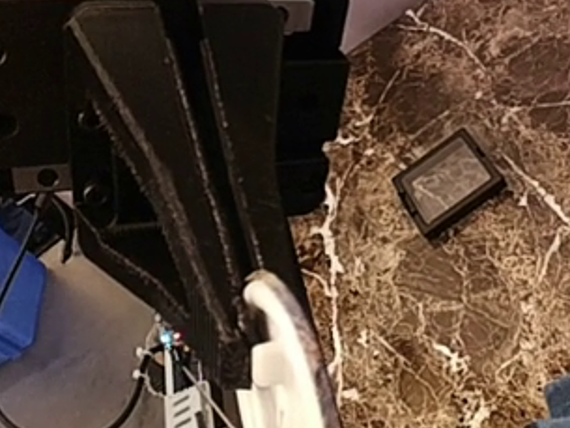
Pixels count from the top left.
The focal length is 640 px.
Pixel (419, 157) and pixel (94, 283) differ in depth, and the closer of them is pixel (419, 157).
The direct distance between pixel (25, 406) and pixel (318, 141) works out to 0.593 m.
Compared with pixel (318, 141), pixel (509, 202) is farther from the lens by 0.234 m.
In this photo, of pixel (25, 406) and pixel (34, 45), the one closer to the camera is pixel (34, 45).
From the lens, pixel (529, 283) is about 0.371 m away.
